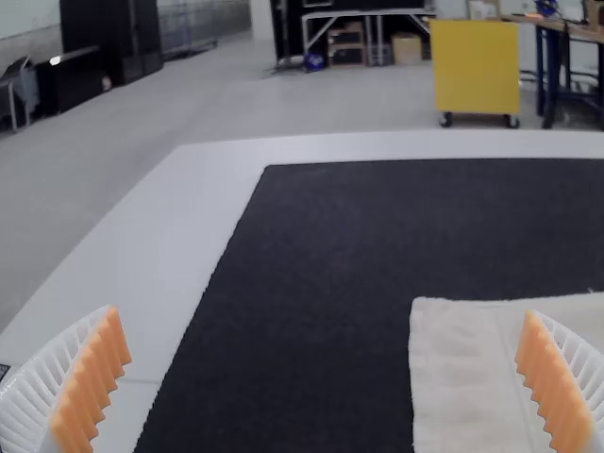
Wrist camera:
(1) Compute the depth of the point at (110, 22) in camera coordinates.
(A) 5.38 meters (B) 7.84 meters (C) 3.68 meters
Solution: (A) 5.38 meters
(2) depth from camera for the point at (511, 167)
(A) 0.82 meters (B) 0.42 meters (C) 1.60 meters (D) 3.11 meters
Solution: (A) 0.82 meters
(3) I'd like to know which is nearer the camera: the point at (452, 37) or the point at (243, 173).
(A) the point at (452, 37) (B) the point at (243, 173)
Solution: (B) the point at (243, 173)
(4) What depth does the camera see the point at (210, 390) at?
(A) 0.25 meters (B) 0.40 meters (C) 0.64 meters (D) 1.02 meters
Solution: (B) 0.40 meters
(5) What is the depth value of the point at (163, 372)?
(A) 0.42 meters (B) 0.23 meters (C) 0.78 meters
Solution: (A) 0.42 meters
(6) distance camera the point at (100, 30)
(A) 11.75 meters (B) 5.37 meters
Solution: (B) 5.37 meters
